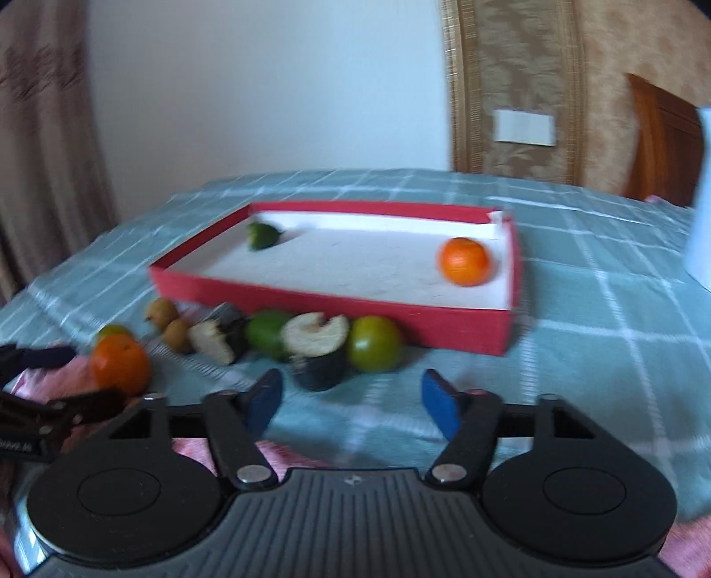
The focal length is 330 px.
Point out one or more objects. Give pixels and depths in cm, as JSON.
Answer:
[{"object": "small green fruit", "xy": [262, 234], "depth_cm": 35.1}, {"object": "small orange", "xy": [465, 261], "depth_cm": 25.1}, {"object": "red tray", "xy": [445, 318], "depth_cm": 18.8}]

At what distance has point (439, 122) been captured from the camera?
827 mm

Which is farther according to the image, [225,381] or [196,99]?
[196,99]

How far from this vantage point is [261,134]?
0.889 m

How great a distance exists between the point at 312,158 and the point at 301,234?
2.077ft

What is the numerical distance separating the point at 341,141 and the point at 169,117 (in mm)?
590

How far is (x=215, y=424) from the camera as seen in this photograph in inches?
2.88

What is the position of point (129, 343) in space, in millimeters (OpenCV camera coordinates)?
(-151, 31, 186)

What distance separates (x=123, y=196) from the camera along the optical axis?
39.58 inches

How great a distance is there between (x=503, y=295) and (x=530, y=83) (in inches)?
30.97

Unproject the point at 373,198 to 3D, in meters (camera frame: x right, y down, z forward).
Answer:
(0.032, -0.150, 0.492)

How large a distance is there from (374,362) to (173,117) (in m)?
1.100

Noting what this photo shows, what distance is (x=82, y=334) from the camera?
0.251m

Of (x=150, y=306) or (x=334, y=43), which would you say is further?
(x=334, y=43)

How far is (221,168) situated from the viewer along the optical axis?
0.952 metres

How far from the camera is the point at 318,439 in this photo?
0.159m

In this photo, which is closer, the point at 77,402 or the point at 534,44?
the point at 77,402

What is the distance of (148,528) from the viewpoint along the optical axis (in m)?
0.036
